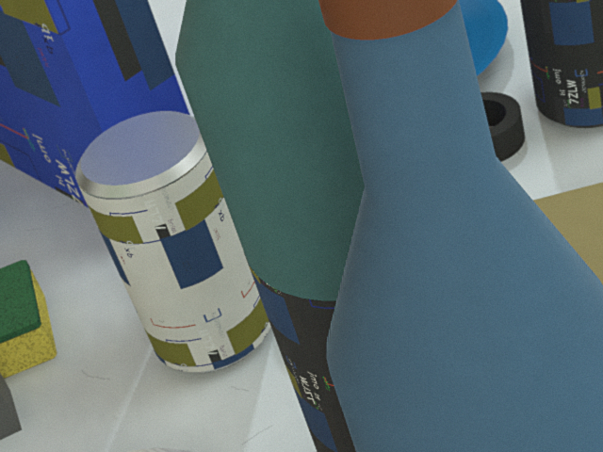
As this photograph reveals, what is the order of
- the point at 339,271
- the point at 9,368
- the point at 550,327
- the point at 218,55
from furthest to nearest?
the point at 9,368, the point at 339,271, the point at 218,55, the point at 550,327

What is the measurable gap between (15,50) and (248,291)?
0.697ft

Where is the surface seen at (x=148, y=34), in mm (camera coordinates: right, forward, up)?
(-85, 655, 106)

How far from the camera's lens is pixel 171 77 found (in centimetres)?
67.5

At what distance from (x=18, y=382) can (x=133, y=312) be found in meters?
0.072

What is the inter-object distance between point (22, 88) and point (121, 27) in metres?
0.099

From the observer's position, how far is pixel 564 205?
572 mm

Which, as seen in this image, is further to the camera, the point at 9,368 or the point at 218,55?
the point at 9,368

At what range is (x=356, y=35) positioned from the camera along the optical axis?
0.806 ft

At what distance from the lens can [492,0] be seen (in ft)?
2.575

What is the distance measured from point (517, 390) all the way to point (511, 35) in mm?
535

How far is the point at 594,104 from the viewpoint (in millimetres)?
664

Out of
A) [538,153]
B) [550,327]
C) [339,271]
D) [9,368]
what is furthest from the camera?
[538,153]

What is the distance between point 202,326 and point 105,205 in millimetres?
82

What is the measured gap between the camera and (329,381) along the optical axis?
0.412 metres

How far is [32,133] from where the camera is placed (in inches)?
29.16

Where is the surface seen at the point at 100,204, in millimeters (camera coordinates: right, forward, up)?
(-92, 539, 10)

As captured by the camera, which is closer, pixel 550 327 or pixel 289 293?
pixel 550 327

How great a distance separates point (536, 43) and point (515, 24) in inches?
5.44

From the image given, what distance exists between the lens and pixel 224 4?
0.337 metres

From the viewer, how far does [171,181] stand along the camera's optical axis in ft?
1.736

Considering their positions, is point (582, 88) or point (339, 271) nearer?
point (339, 271)

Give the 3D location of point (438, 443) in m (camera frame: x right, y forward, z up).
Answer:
(0.033, 0.288, -0.053)
